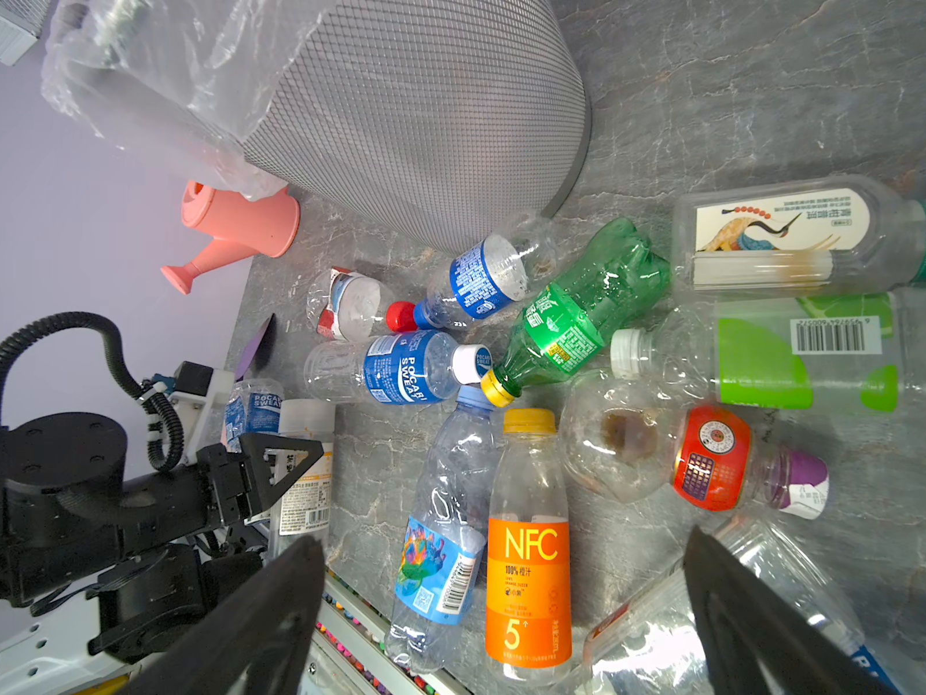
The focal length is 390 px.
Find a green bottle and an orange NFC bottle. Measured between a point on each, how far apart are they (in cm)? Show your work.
Green bottle: pixel (615, 283), depth ≈ 26.2 cm
Orange NFC bottle: pixel (530, 546), depth ≈ 25.5 cm
Gap in the image plane ≈ 17.2 cm
Depth gap = 26.2 − 25.5 = 0.7 cm
Straight-line distance = √(gap in the image plane² + depth gap²) = √(17.2² + 0.7²) = 17.2 cm
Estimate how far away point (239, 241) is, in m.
0.569
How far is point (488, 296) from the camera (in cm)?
32.3
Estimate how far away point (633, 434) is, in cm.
23.1
